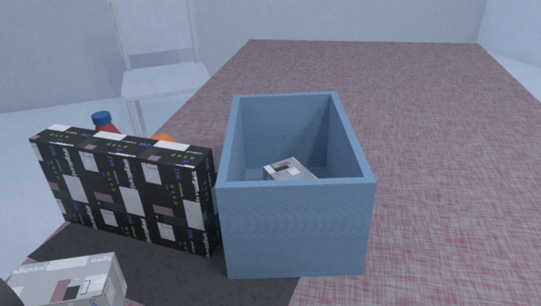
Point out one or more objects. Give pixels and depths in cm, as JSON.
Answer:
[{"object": "box", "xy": [133, 186], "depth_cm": 53.6}]

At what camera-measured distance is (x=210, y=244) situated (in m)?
0.558

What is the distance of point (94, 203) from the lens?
1.940 feet

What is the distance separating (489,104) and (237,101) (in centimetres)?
77.0

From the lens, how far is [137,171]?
1.690 ft

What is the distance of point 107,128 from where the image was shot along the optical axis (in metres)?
0.603

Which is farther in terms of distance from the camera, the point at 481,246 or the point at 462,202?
the point at 462,202

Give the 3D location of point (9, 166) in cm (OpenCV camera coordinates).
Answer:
(-149.3, 7.8, 203.0)

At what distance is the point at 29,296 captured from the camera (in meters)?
0.428

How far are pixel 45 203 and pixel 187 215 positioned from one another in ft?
5.092

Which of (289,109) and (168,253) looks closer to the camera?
(168,253)

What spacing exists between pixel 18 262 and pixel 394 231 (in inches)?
58.75

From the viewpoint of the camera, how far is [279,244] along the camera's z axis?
1.615 feet

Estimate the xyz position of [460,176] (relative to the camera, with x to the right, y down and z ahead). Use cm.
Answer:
(38.8, 4.9, 72.6)

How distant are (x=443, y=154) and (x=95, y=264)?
0.717m

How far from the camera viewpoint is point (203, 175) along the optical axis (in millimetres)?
505

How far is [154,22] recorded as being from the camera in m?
1.899

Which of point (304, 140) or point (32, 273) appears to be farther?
point (304, 140)
